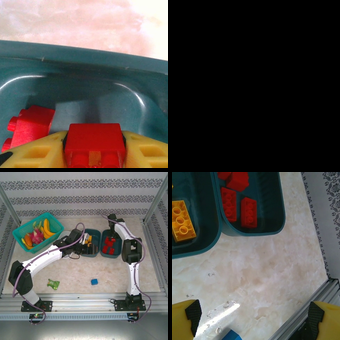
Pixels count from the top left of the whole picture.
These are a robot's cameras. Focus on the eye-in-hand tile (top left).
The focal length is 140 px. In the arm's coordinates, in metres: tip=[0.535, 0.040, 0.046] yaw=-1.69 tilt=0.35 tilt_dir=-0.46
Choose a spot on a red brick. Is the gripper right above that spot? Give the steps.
Red brick: pixel (93, 138)
Going straight down, the gripper lands at: (95, 137)
Offset right in the image ≈ -0.003 m
Offset up in the image ≈ 0.008 m
Image right, in the arm's axes = (cos(yaw), sin(yaw)) = (cos(-1.69), sin(-1.69)) = (-0.119, -0.993)
Image up, in the arm's axes = (-sin(yaw), cos(yaw)) = (0.993, -0.119)
Move = offset right * image right + offset up * image up = -0.003 * (-0.119, -0.993) + 0.008 * (0.993, -0.119) = (0.008, 0.002) m
Goal = tip + move = (0.535, 0.040) + (0.008, 0.002) = (0.543, 0.042) m
Distance to move = sqrt(0.008^2 + 0.002^2) = 0.008 m
Lined up (within 0.02 m)? 0.008 < 0.02, so yes
